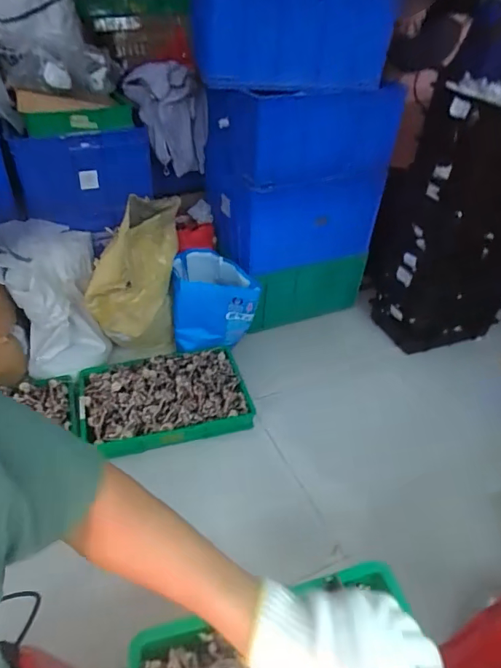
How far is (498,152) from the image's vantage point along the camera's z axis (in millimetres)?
1406

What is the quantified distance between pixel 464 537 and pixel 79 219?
5.436 feet

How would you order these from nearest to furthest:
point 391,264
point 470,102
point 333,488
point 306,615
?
point 306,615
point 470,102
point 333,488
point 391,264

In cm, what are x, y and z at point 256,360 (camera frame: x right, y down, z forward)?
(2.4, 11.0, 182.6)

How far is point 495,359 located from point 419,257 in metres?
0.561

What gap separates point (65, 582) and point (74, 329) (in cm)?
77.8

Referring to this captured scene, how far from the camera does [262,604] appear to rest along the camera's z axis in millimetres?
383

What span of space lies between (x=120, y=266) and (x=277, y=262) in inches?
26.68

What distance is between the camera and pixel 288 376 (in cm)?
181.4

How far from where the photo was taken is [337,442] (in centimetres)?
170.2

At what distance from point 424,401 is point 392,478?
34.2 centimetres

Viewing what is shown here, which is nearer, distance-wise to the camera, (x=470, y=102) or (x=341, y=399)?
(x=470, y=102)

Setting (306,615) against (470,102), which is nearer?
(306,615)

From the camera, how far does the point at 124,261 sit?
1436mm

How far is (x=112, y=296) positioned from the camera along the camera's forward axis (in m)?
1.407

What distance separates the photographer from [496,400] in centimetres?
175.8

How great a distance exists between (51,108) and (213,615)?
1480 mm

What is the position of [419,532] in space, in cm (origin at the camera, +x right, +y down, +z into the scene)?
(54.9, 64.6, 146.5)

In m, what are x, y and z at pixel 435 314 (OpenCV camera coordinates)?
(0.714, -0.076, 1.748)

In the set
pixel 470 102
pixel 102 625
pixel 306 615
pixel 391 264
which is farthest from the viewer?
pixel 391 264

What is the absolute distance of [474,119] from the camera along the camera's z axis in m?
1.383

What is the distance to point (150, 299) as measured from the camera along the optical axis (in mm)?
1488

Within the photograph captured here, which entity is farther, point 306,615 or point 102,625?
point 102,625
